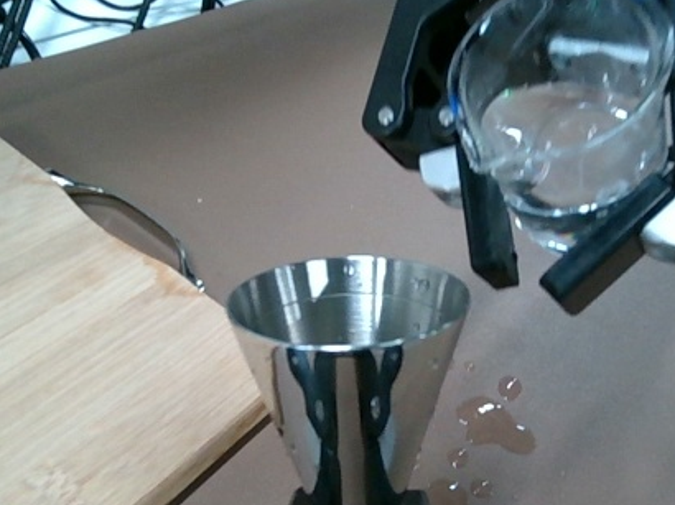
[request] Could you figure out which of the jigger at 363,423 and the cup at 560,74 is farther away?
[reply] Between the jigger at 363,423 and the cup at 560,74, the object deeper in the scene is the cup.
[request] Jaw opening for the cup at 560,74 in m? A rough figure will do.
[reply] Edge to edge, the cup at 560,74 spans 0.05m.
